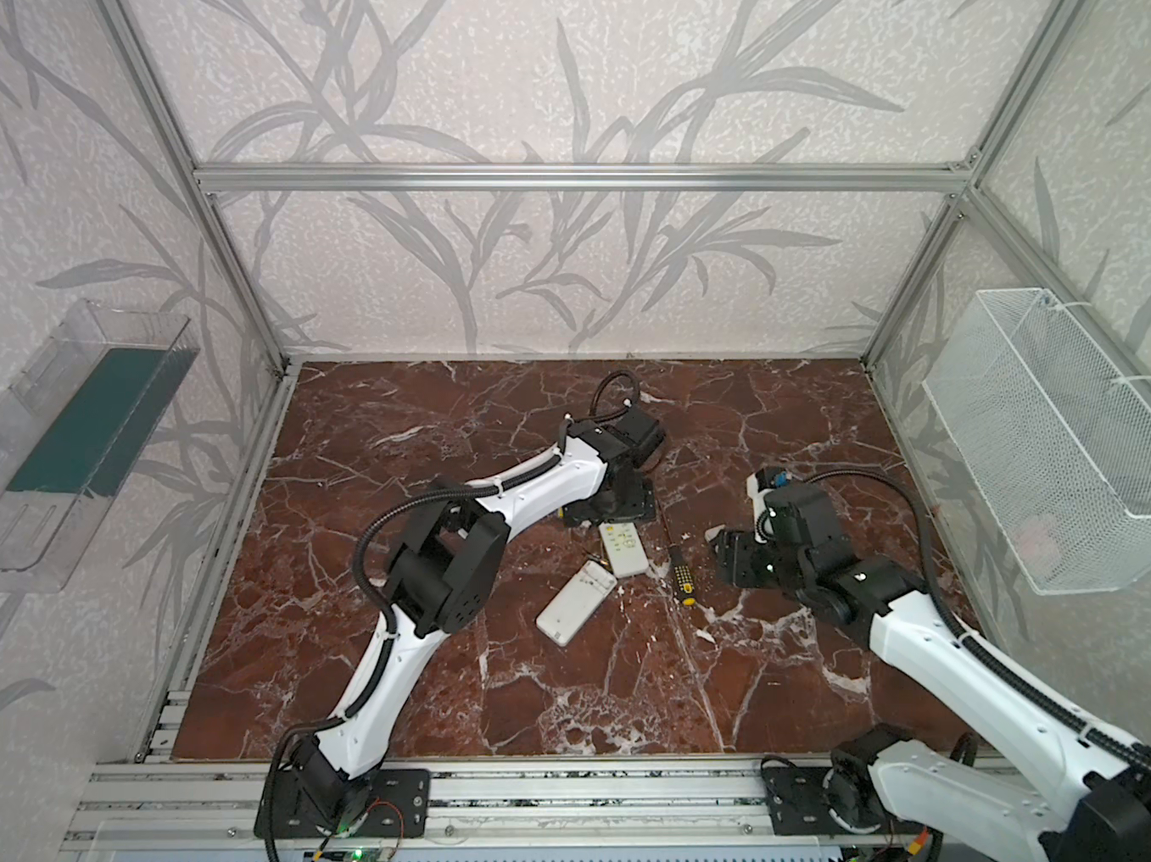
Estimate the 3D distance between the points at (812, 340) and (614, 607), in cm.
71.4
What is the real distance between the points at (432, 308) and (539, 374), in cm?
24.1
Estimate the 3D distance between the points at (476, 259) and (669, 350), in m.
0.44
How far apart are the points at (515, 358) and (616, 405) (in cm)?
23.7
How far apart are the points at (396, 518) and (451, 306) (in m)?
0.73
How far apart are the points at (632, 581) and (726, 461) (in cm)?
29.0
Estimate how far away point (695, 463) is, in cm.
109.3
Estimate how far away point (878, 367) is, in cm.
127.7
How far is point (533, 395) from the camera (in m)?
1.20
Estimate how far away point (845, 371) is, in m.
1.24
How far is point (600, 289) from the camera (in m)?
1.17
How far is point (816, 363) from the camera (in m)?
1.25
